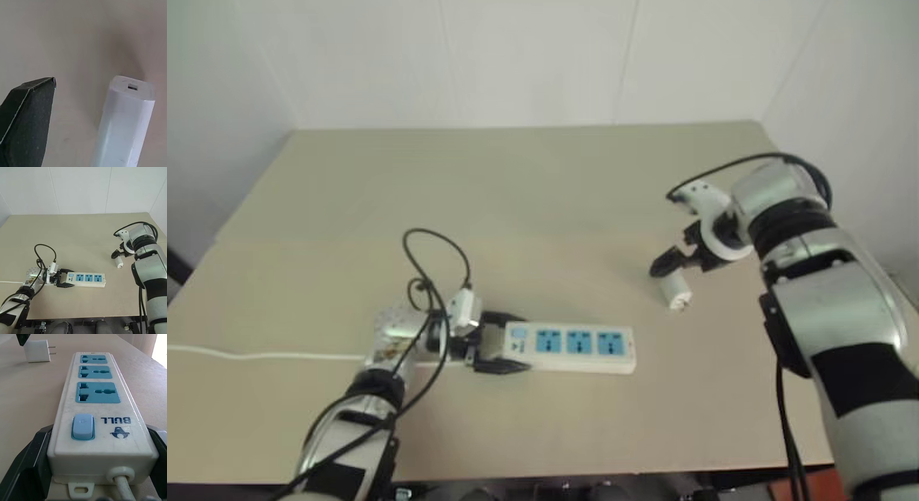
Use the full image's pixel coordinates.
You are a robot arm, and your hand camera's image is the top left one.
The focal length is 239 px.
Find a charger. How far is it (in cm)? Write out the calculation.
Location: (123, 137)
Endpoints: (99, 125), (144, 137)
Apparent size = √((144 − 99)² + (137 − 125)²) = 47 px
True size ≈ 2.6 cm
Distance = focal length × true size / apparent size = 239 × 2.6 / 47 = 13.2 cm
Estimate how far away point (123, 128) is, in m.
0.130
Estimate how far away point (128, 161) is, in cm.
13.0
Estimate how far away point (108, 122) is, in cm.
13.0
